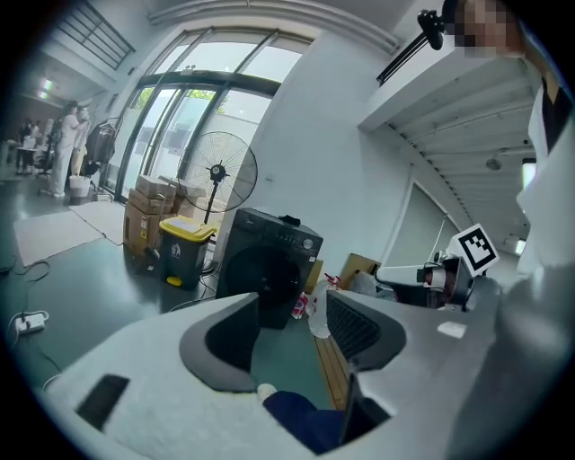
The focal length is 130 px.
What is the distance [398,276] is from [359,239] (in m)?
1.801

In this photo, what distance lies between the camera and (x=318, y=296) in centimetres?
131.3

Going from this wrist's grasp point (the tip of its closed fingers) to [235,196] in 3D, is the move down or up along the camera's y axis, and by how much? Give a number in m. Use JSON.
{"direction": "up", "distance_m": 0.397}

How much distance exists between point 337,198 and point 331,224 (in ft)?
1.125

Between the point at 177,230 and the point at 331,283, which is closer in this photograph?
the point at 177,230

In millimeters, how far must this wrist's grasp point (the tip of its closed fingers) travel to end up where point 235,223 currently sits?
777

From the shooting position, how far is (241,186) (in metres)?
1.391

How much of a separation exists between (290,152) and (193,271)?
1623 millimetres

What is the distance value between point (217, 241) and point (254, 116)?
75.03 inches

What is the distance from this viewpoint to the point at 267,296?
0.890 meters

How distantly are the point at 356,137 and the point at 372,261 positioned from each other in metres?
1.796

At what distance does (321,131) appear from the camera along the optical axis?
1.499 metres

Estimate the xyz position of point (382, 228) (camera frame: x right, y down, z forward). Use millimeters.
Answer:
(1355, 12, 1806)

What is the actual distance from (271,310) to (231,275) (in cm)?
40.7

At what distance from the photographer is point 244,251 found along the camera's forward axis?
2.718 feet

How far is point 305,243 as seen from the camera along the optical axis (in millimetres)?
864

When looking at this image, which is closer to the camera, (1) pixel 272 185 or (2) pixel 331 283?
(2) pixel 331 283

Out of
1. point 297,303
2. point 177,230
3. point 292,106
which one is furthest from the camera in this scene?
point 292,106

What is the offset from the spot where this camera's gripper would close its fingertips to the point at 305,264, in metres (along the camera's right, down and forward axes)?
(0.090, 0.196, 0.787)

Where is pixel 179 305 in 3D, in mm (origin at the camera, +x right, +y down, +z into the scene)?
(-871, 601, 791)

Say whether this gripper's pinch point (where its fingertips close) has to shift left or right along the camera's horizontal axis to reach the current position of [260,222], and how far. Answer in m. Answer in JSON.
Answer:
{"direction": "left", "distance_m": 0.198}

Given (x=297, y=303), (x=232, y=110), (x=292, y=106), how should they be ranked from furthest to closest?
(x=232, y=110), (x=292, y=106), (x=297, y=303)

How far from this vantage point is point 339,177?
5.292ft

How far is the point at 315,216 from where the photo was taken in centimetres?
166.3

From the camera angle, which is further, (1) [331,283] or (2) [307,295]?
(2) [307,295]

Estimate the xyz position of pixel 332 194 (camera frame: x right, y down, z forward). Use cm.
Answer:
(52.1, -42.0, 163.9)

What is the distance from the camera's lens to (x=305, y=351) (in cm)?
86.1
